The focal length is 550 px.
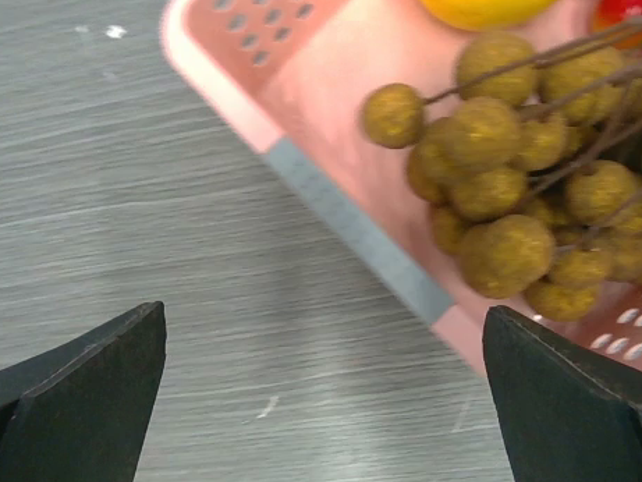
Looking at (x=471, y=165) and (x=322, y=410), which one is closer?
(x=471, y=165)

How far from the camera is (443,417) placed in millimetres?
248

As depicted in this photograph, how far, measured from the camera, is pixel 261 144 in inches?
7.33

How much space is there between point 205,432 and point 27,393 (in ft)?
0.628

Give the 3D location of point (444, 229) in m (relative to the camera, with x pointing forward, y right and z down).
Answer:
(0.207, 0.047, -0.004)

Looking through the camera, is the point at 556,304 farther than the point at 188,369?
No

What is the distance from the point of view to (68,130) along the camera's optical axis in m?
0.290

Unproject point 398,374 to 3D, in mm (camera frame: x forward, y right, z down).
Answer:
(253, 36, 62)

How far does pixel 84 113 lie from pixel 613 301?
0.893ft

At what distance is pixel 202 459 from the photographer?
263 millimetres

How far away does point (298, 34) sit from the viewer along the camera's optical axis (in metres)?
0.259

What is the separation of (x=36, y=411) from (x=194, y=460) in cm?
19.5

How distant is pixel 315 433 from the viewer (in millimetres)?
256

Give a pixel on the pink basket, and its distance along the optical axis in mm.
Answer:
(311,195), 181 mm

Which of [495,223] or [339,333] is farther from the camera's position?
[339,333]

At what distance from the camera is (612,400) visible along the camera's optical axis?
0.081 metres

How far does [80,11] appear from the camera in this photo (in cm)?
29.6

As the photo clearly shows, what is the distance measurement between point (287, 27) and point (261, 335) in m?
0.143
